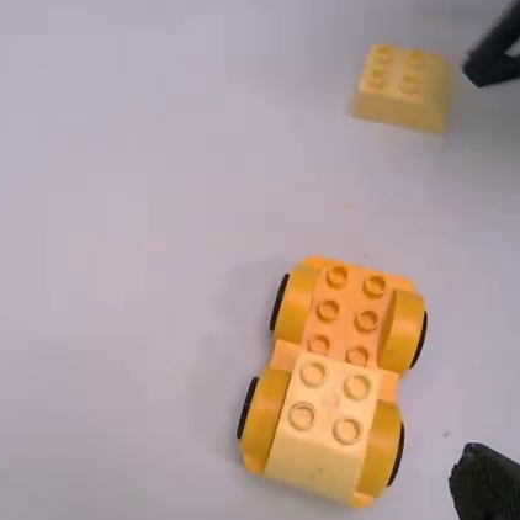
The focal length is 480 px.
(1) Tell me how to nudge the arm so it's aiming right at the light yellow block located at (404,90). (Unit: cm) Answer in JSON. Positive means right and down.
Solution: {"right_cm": 9.5, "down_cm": -5.9}
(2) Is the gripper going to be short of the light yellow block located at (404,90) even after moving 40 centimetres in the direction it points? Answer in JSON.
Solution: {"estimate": false}
